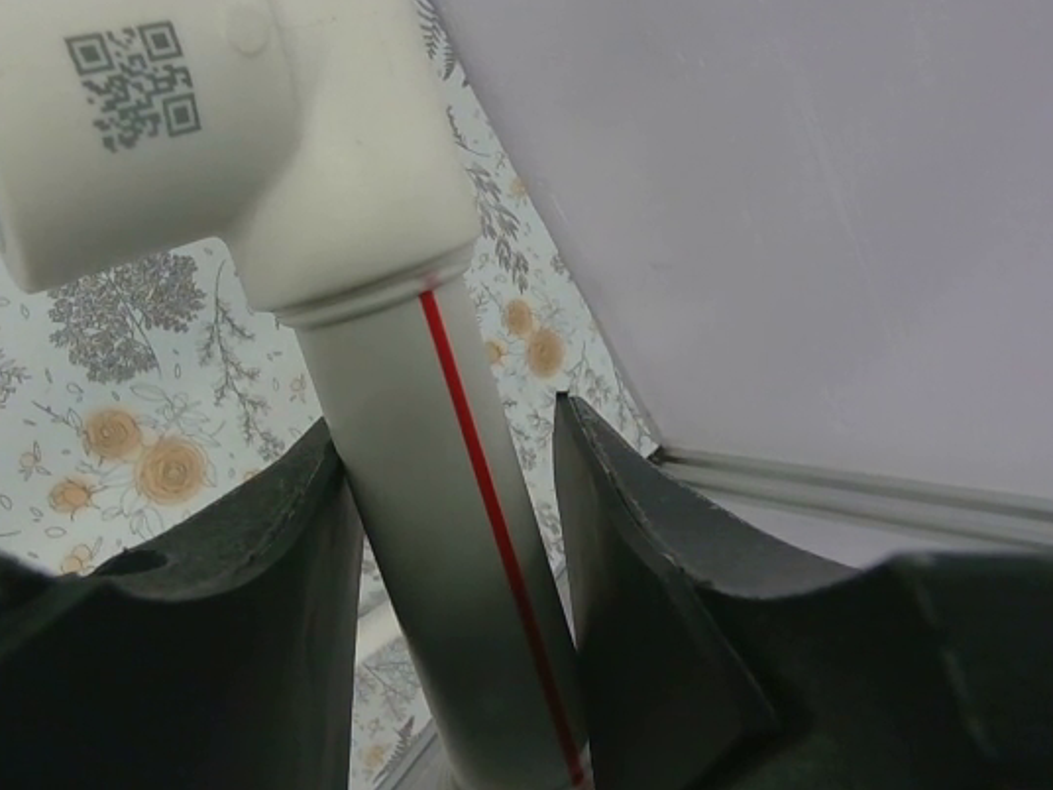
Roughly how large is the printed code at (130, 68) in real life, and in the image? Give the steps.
Actual span ~ 1.0 cm
Opposite edges: (121, 30), (148, 137)
Apparent span = sqrt((148 - 121)**2 + (137 - 30)**2) = 110 px
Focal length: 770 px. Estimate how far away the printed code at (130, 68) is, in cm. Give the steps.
Depth = focal length * actual span / apparent span = 770 * 1.0 / 110 = 7.0 cm
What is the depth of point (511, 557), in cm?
11.1
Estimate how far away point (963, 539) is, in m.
0.526
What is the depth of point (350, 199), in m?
0.091
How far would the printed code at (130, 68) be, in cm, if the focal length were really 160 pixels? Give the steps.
Depth = focal length * actual span / apparent span = 160 * 1.0 / 110 = 1.5 cm
